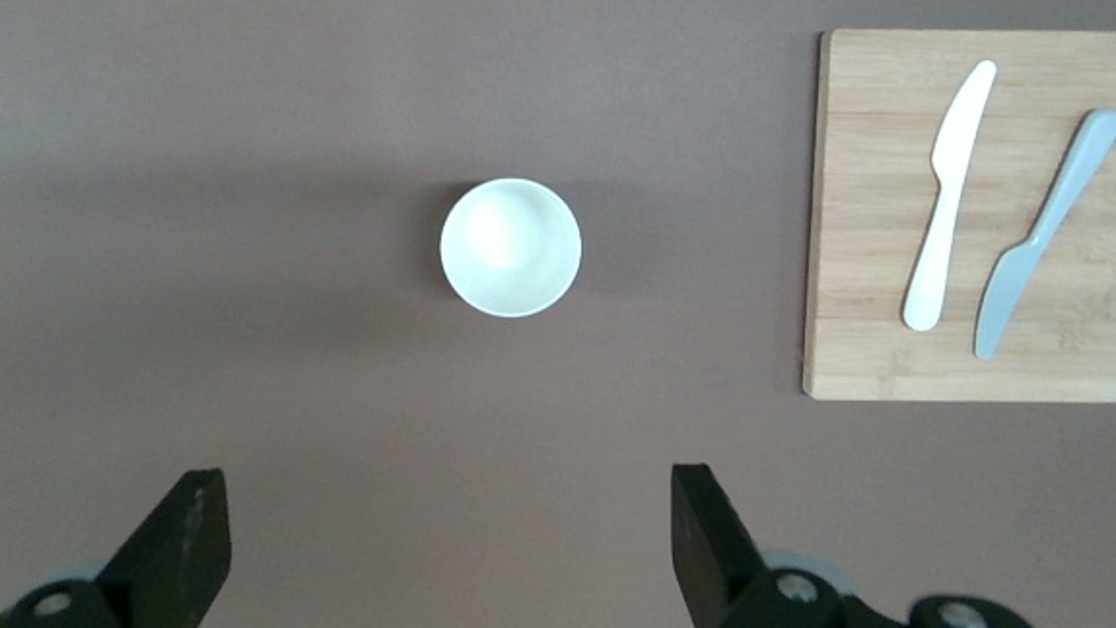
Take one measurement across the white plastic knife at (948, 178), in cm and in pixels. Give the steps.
Physical size ≈ 16.9 cm
Edges: (914, 329), (975, 66)
Apparent size = √((975 - 914)² + (329 - 66)²) = 270 px
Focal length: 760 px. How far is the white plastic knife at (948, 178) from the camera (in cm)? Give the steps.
Distance from the camera = focal length × physical size / apparent size = 760 × 16.9 / 270 = 47.6 cm
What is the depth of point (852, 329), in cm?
48.0
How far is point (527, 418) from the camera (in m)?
0.501
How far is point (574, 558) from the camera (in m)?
0.511
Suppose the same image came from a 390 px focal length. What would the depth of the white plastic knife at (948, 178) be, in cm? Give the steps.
Distance from the camera = focal length × physical size / apparent size = 390 × 16.9 / 270 = 24.4 cm
